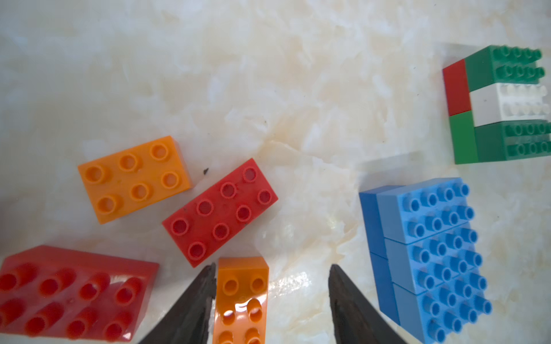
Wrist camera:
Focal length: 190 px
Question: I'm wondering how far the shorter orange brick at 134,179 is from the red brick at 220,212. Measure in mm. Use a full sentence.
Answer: Going straight from the red brick at 220,212 to the shorter orange brick at 134,179 covers 50 millimeters.

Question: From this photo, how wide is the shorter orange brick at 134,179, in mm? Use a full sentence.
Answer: The estimated width of the shorter orange brick at 134,179 is 31 millimeters.

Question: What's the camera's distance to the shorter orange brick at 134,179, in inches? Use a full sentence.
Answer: The distance between the lens and the shorter orange brick at 134,179 is 4.2 inches.

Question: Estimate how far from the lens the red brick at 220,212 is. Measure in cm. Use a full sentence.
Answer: The distance between the lens and the red brick at 220,212 is 11.7 centimeters.

